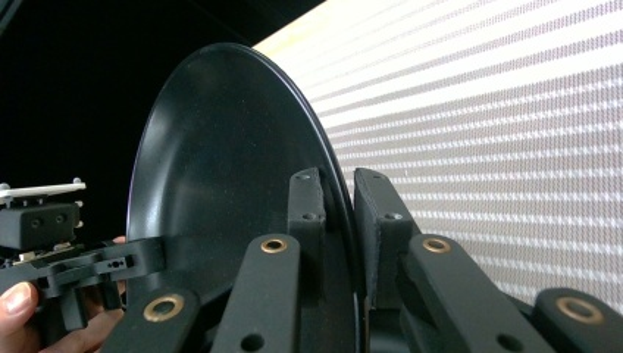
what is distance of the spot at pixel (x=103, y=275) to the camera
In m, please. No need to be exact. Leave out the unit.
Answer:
0.21
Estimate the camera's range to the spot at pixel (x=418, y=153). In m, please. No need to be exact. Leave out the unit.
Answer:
0.24
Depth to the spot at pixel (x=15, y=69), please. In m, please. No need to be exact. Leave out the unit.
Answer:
0.85
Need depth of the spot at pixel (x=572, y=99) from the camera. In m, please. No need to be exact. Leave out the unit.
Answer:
0.18
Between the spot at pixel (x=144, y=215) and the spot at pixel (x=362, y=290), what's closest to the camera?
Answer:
spot at pixel (x=362, y=290)
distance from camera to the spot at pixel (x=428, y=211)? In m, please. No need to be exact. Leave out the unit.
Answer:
0.22
